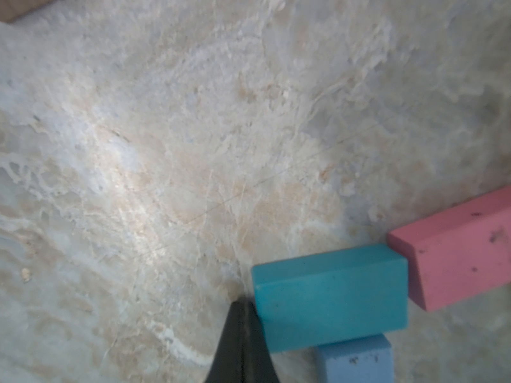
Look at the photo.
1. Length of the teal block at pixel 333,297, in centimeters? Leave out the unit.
6
